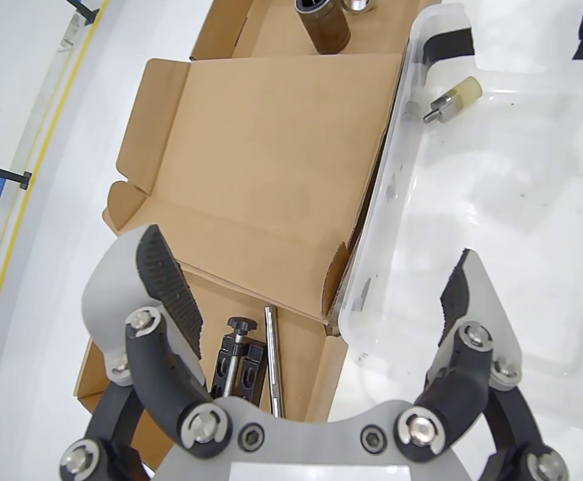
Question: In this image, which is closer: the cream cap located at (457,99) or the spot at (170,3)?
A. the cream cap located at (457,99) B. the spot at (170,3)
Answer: A.

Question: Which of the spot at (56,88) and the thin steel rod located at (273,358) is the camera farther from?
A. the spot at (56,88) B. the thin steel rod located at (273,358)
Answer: A.

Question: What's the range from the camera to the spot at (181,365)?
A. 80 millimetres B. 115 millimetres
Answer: A.

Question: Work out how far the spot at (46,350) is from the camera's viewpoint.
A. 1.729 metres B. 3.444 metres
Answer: A.

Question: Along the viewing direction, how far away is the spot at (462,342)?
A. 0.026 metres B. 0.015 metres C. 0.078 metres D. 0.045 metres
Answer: C.

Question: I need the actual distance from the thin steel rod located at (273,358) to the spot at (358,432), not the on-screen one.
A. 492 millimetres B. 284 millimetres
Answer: B.

